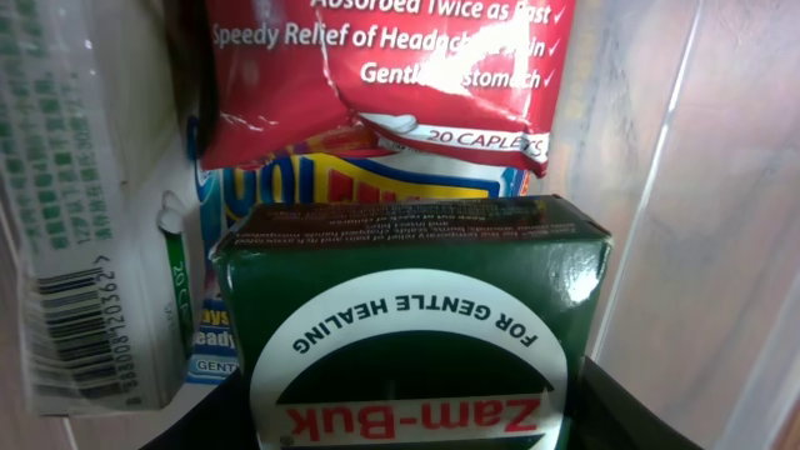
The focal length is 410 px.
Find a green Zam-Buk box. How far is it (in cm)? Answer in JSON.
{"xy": [413, 313], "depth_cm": 6.5}
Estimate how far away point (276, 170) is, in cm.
10.5
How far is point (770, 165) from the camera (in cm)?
14.2
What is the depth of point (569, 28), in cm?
7.1
